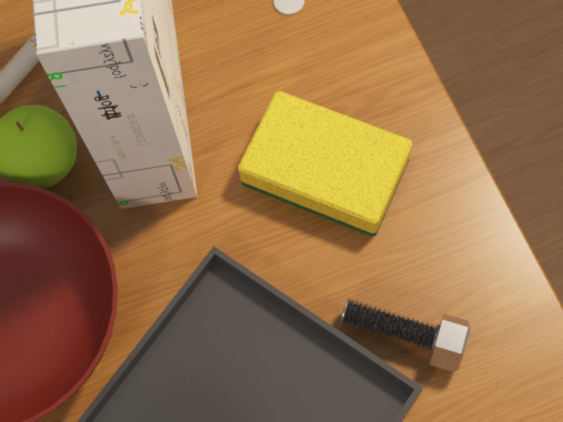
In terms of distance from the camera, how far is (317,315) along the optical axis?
65.1 cm

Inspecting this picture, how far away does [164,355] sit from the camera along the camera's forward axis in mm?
642

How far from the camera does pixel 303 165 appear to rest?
661mm

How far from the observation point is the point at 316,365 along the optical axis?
635mm

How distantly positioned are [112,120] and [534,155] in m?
1.225

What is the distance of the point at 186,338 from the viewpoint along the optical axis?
646 millimetres

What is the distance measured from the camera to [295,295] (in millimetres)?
656

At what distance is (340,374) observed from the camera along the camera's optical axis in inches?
24.87

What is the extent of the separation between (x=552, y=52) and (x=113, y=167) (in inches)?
50.89

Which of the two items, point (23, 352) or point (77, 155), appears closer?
point (23, 352)

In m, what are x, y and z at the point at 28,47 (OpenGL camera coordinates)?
(-0.191, 0.124, -0.722)

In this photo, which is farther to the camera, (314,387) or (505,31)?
(505,31)

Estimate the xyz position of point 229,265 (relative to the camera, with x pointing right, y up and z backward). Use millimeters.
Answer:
(-36, -37, -654)

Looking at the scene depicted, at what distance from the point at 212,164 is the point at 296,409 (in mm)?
188

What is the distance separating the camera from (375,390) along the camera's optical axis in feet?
2.056

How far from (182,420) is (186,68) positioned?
0.266 meters

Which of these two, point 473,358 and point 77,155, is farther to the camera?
point 77,155
